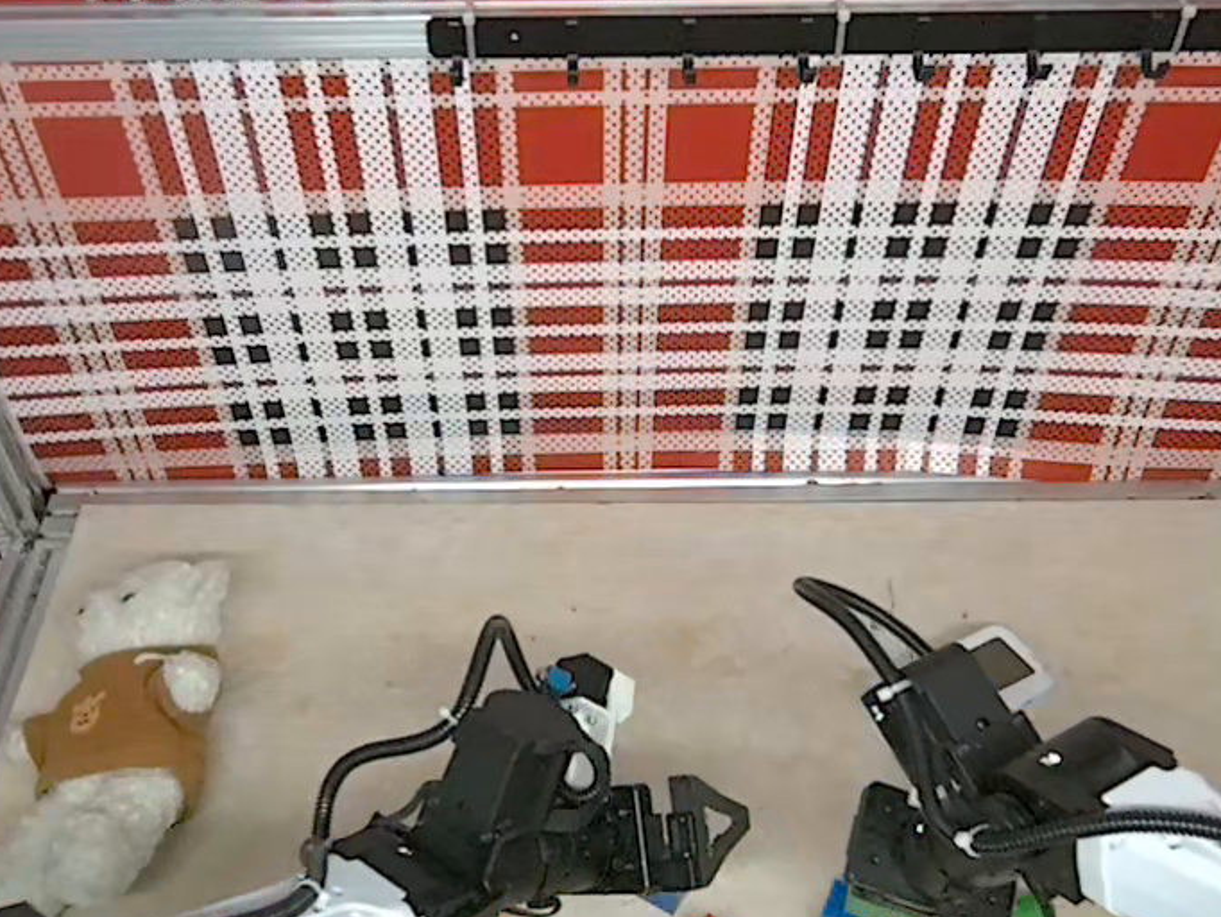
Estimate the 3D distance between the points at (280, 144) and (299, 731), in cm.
46.4
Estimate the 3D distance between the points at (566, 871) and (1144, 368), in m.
0.769
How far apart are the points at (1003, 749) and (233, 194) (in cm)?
73.3
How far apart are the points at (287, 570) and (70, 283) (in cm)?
30.0
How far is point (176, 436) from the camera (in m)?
1.233
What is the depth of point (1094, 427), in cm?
124.9
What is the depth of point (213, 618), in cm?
103.9
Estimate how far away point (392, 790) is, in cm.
71.7
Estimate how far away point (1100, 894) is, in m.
0.597
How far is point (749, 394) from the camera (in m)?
1.227
